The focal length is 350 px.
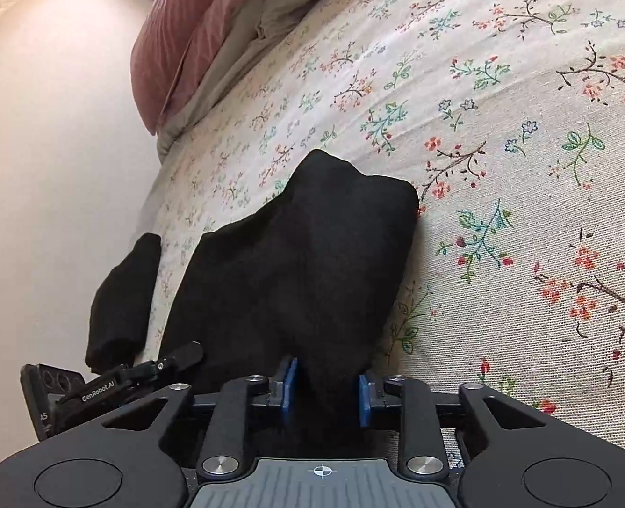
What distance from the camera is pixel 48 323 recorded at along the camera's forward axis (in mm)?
1146

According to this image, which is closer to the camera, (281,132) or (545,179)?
(545,179)

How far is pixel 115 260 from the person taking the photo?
4.688 ft

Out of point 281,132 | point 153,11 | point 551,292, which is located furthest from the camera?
point 153,11

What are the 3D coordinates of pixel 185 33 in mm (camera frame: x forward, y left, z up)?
(701, 318, 552)

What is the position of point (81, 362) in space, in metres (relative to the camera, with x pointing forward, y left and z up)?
(1.206, 1.005, -0.445)

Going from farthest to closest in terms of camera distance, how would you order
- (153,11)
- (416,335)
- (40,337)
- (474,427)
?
(40,337)
(153,11)
(416,335)
(474,427)

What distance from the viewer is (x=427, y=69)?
228 mm

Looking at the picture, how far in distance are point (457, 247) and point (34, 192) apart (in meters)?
1.71

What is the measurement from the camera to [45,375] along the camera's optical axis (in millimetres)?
247

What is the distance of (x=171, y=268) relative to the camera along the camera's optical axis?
554 millimetres

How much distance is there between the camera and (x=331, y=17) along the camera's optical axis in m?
0.44

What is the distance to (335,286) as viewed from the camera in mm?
147

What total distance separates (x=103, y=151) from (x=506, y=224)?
181.0cm

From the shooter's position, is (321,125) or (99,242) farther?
(99,242)

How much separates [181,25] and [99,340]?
2.429 feet

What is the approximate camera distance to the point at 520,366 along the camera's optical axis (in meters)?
0.12

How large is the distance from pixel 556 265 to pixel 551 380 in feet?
0.15

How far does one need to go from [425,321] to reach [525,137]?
111 mm

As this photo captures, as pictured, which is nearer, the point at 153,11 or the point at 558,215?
the point at 558,215

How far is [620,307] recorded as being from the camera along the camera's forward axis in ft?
0.30

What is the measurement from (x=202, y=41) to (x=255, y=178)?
1.842 feet

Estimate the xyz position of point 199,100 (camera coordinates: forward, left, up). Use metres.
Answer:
(0.847, 0.306, 0.419)
